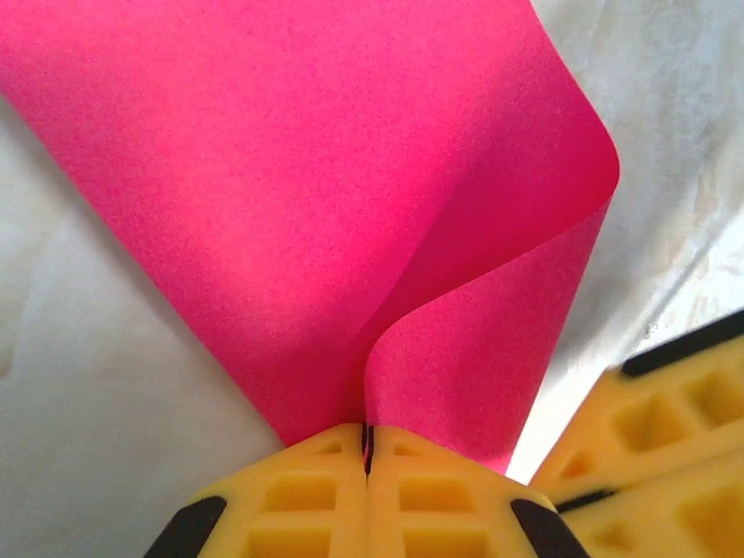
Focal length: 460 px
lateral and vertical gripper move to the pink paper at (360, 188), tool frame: left by 0.1 inches; up by 2.0 inches
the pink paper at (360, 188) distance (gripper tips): 2.1 inches
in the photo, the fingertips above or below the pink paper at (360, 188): below
